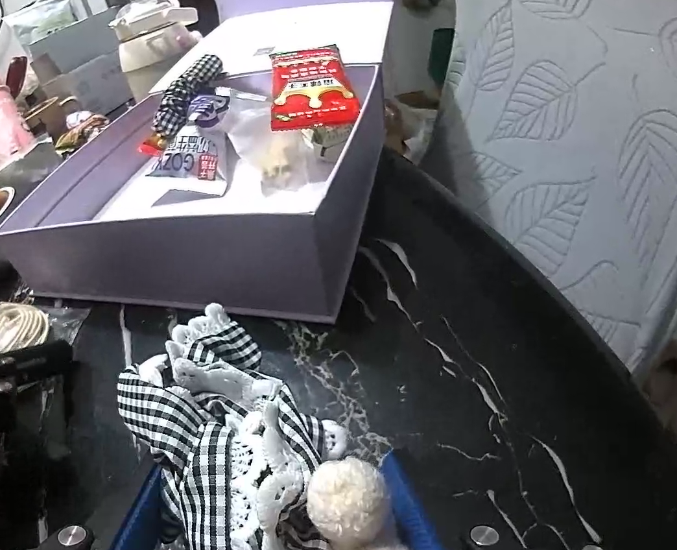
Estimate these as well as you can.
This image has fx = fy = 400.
**Question:** Distance of the spot at pixel (274, 67) from camera < 10 centimeters?
**Answer:** Nope

**Question:** How do the spot at pixel (477, 224) and the spot at pixel (196, 438) compare, which is closer to the camera?
**Answer:** The spot at pixel (196, 438)

**Question:** Judging from the image, how far is the spot at pixel (70, 419) from the spot at pixel (438, 240) (cm)?
**Answer:** 21.2 centimeters

